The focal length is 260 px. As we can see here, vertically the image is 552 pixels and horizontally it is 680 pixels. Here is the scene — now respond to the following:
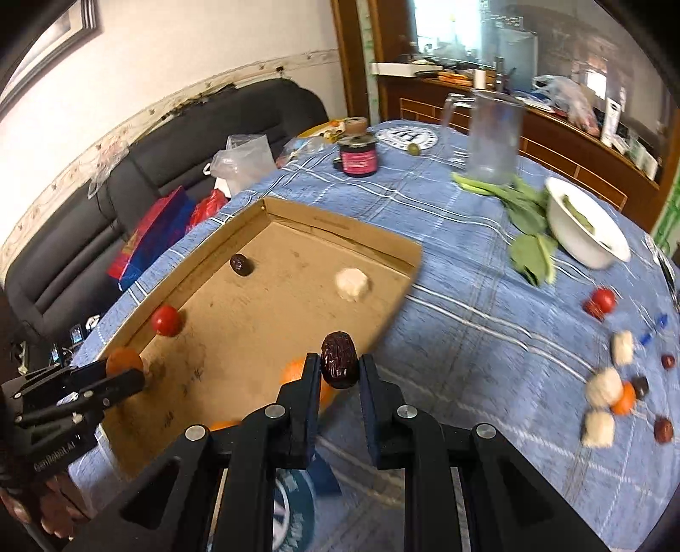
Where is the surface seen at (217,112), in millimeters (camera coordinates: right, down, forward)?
(-502, -764, 824)

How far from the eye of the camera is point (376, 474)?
0.14m

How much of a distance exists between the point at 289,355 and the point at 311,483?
0.337 ft

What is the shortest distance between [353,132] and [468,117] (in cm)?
70.2

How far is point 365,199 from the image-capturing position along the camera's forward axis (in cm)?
32.6

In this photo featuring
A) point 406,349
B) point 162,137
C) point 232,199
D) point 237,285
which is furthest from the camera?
point 162,137

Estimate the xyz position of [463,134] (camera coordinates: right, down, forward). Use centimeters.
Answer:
(27.7, -34.5, 44.3)

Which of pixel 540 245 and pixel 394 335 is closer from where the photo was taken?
pixel 394 335

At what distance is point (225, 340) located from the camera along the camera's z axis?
21.9cm

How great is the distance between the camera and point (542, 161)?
1.839ft

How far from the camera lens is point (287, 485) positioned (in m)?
0.14

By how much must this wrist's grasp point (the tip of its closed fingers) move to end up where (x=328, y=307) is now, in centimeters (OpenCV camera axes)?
(-0.8, -2.4, 9.9)

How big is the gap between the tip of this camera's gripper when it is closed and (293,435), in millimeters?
64

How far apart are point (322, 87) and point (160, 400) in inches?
61.89

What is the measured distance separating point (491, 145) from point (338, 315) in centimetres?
31.1

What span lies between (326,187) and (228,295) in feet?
0.67

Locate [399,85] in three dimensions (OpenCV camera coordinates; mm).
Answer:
(272, -886, 832)

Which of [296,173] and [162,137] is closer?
[296,173]

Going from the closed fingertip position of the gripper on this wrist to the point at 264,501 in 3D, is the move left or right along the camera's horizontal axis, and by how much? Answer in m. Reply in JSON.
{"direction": "left", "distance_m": 0.017}

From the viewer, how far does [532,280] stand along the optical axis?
0.20 m

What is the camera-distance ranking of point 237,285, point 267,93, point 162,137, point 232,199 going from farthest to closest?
point 267,93, point 162,137, point 232,199, point 237,285

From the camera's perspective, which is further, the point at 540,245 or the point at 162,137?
the point at 162,137

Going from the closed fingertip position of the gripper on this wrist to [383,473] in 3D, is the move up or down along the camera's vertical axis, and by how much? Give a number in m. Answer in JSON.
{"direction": "down", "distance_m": 0.084}

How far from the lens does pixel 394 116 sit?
994 millimetres

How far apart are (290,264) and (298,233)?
5.1 centimetres

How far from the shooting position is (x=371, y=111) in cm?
121.2

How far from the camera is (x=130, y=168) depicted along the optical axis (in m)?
0.69
